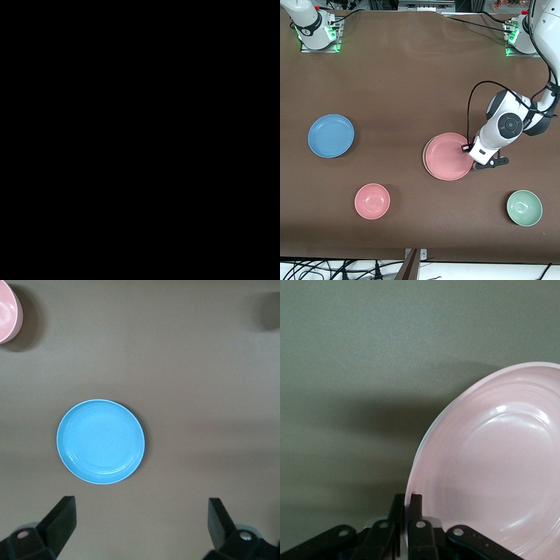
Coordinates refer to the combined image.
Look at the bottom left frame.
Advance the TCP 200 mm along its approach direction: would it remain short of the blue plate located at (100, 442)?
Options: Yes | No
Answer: Yes
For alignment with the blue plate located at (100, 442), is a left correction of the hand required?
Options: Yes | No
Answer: Yes
